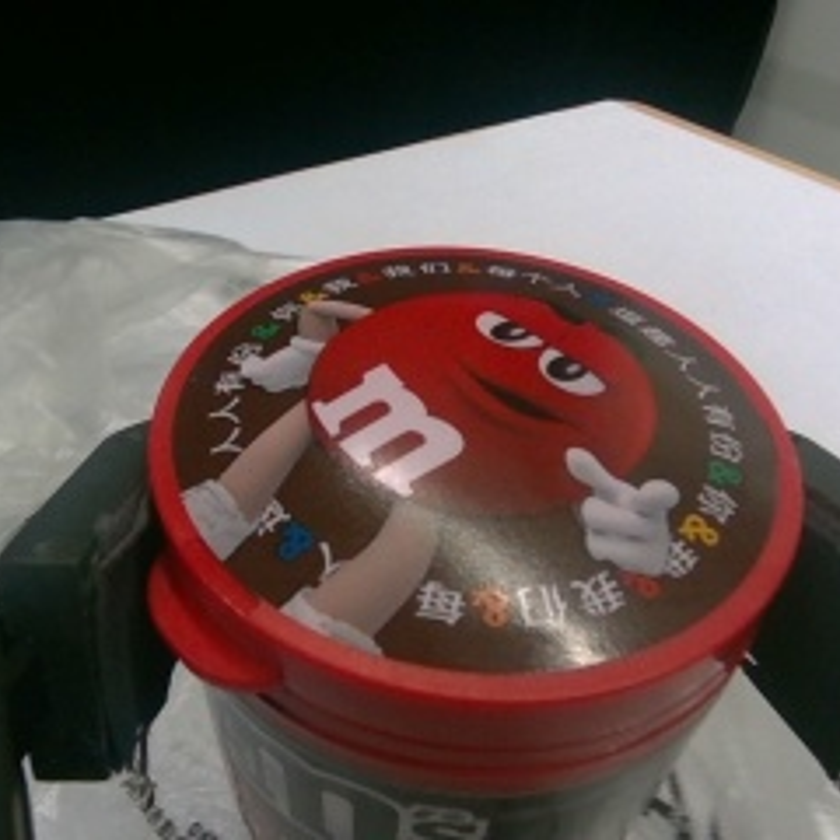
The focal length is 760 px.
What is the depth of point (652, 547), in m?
0.056
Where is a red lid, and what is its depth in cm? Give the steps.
Location: (470, 456)
Edges: (155, 495), (799, 495)
Size in the image = 799 - 155 = 644 px
Real size ≈ 5.2 cm
Depth = focal length * real size / size in the image = 760 * 5.2 / 644 = 6.1 cm
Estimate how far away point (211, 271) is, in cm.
21.4
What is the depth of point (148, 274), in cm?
20.8
